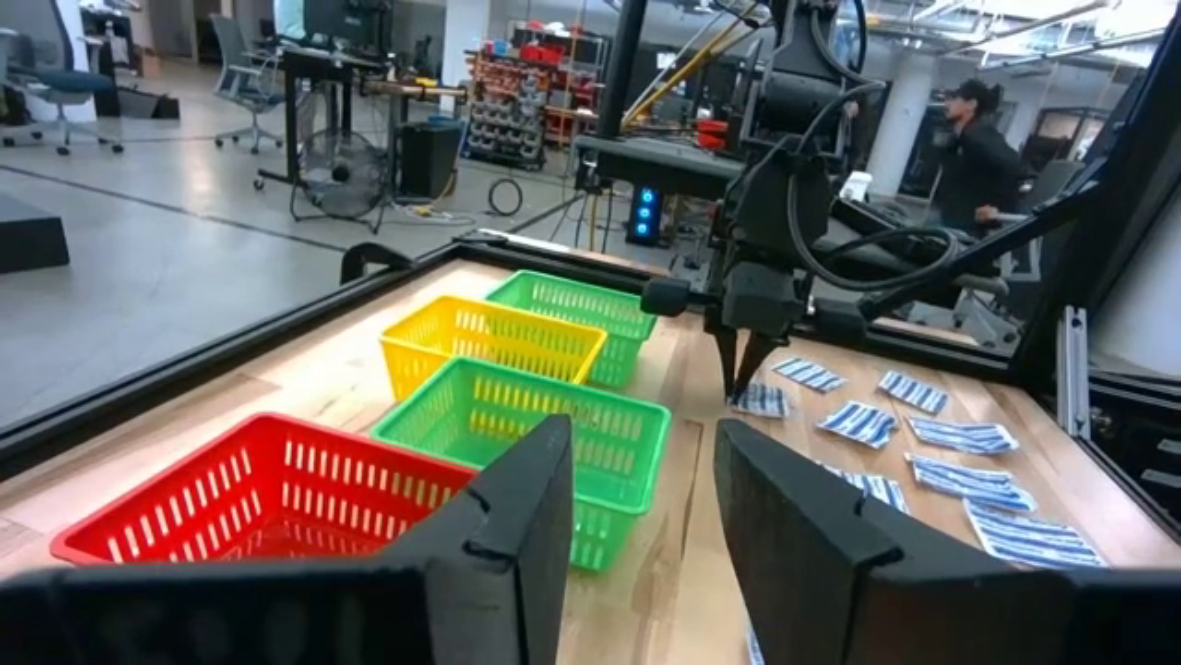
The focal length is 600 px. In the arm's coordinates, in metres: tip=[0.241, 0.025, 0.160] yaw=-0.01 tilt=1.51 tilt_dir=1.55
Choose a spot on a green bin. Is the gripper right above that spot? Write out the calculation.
Green bin: pixel (482, 403)
Going straight down, the gripper lands: below the image
Offset right in the image ≈ -0.069 m
Offset up in the image ≈ 0.282 m
Image right, in the arm's axes = (cos(yaw), sin(yaw)) = (cos(-0.01), sin(-0.01)) = (1.000, -0.010)
Image up, in the arm's axes = (-sin(yaw), cos(yaw)) = (0.010, 1.000)
Move = offset right × image right + offset up × image up = -0.069 × (1.000, -0.010) + 0.282 × (0.010, 1.000) = (-0.066, 0.283) m
New position = tip + move = (0.241, 0.025) + (-0.066, 0.283) = (0.175, 0.308) m
Length of the move = √((-0.066)² + 0.283²) = 0.291 m
Lined up (within 0.02 m)? 0.291 ≥ 0.02, so no
